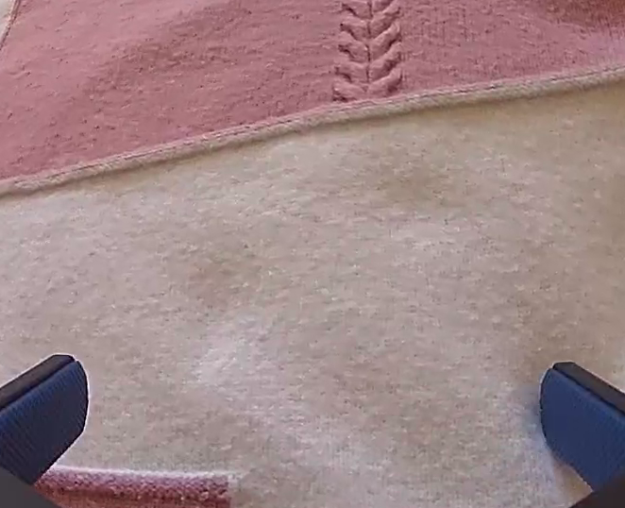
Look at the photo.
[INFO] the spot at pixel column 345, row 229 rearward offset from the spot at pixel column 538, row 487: 4.6 cm
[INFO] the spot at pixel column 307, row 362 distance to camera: 16.8 cm
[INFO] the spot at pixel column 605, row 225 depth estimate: 16.3 cm
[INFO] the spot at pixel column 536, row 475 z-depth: 14.0 cm
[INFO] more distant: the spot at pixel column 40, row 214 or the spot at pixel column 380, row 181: the spot at pixel column 40, row 214
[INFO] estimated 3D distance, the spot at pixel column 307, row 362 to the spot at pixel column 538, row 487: 6.2 cm
